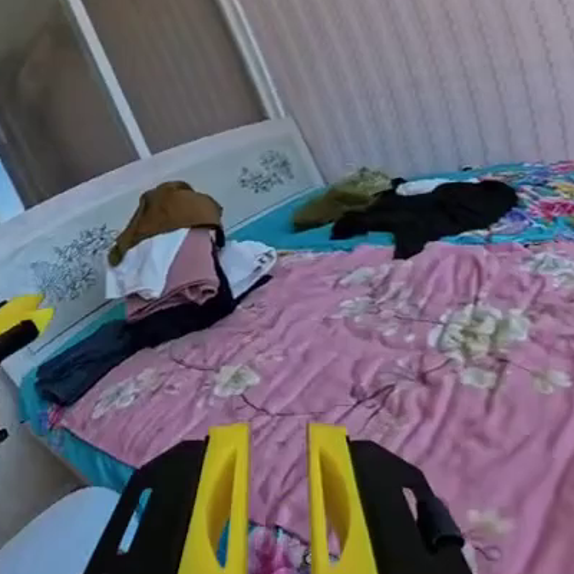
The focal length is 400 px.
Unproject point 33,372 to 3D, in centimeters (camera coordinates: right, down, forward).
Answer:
(-92.5, 25.2, 127.9)

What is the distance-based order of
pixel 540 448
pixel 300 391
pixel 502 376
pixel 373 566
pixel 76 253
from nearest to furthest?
pixel 373 566, pixel 540 448, pixel 502 376, pixel 300 391, pixel 76 253

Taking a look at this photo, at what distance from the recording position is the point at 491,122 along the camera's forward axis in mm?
1841

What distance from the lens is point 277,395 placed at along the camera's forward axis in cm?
63.2

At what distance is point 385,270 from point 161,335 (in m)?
0.57

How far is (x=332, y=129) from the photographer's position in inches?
93.51

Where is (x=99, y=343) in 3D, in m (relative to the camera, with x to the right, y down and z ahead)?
(-0.568, 0.145, 1.143)

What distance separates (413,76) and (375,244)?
4.249 ft

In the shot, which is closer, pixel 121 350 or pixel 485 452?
pixel 485 452

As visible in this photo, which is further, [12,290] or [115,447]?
[12,290]

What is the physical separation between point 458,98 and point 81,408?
208.5 centimetres

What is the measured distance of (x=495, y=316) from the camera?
651mm

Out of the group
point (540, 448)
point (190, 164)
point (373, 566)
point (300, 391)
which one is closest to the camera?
point (373, 566)

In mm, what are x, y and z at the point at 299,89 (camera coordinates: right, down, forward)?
(74, -1183, 2342)

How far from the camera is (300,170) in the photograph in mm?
2417

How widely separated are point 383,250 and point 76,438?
91.0cm

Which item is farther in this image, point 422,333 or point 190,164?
point 190,164

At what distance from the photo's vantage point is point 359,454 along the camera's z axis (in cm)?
9.5

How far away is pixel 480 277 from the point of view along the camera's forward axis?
0.78m

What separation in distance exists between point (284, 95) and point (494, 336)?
7.287 ft

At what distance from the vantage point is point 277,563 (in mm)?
371

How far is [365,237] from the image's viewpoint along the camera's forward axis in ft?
4.23

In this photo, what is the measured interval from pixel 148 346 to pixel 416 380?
70.4cm
